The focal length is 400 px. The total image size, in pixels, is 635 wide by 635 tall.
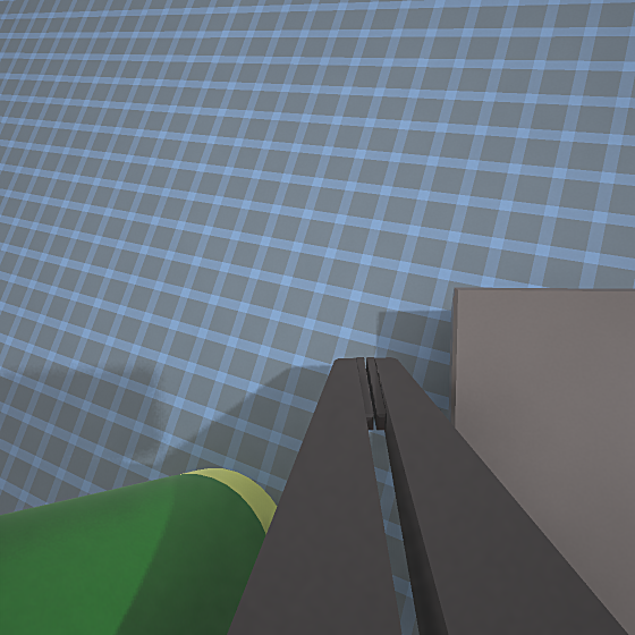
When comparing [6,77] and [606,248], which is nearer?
[606,248]

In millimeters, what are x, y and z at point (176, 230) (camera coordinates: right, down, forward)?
(-58, -36, 166)

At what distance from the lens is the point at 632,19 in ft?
0.436

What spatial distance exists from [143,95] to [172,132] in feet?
0.098

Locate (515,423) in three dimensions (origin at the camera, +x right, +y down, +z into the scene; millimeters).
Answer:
(46, 24, 93)

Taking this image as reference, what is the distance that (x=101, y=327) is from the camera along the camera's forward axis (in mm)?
165

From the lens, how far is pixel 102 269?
172mm

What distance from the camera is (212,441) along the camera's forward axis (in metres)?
0.140

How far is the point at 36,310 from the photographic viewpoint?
17.7 centimetres

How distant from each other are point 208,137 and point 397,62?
3.23 inches

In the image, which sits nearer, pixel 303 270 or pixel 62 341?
pixel 303 270

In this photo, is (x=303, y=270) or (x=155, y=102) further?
(x=155, y=102)

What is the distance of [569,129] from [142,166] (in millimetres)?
167

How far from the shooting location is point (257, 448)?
0.444ft

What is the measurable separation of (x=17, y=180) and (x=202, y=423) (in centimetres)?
16.2

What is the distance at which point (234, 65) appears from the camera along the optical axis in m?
0.178

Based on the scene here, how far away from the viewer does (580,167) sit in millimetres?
127
